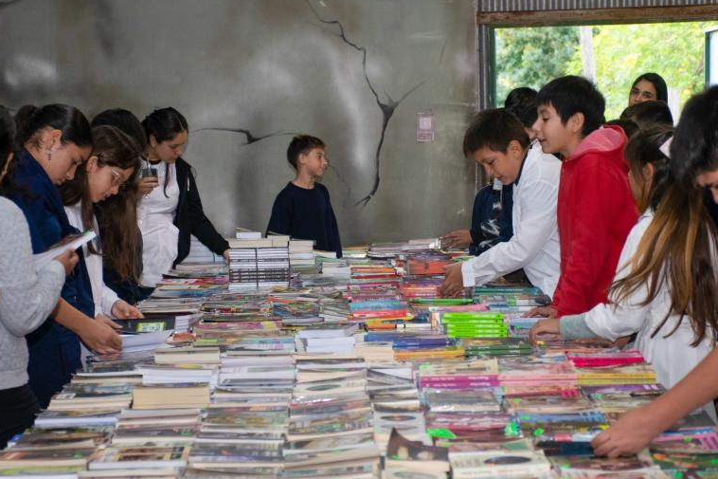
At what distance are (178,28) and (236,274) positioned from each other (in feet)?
12.9

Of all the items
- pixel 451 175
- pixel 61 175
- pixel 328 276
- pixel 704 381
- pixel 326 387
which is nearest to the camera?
pixel 704 381

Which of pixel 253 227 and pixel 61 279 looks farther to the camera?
pixel 253 227

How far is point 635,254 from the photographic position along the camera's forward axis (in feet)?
8.65

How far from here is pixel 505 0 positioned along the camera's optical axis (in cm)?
764

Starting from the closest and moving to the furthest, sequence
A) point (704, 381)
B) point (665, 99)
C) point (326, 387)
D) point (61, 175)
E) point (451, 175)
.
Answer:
point (704, 381) → point (326, 387) → point (61, 175) → point (665, 99) → point (451, 175)

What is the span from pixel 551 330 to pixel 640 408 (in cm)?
107

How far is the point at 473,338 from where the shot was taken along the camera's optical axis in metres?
3.12

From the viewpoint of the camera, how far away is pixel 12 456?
2039 millimetres

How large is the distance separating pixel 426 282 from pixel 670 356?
1804 mm

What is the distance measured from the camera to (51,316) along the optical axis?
2980 mm

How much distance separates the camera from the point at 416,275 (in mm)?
4728

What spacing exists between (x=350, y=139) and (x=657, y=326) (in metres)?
5.37

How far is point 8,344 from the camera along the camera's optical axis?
2535 mm

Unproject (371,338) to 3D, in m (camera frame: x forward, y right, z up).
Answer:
(3.12, 0.04, -0.32)

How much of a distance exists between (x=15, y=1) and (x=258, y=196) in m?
2.51

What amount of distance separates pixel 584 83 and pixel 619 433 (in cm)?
205

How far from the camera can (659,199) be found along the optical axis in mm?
2759

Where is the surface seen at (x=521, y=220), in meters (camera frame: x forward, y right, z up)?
(4.11, 0.69, 0.08)

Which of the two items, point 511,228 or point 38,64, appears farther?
point 38,64

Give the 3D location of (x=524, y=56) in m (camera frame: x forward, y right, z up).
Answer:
(17.12, 2.91, 3.22)

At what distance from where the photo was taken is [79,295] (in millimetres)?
3288

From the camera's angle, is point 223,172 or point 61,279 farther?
point 223,172
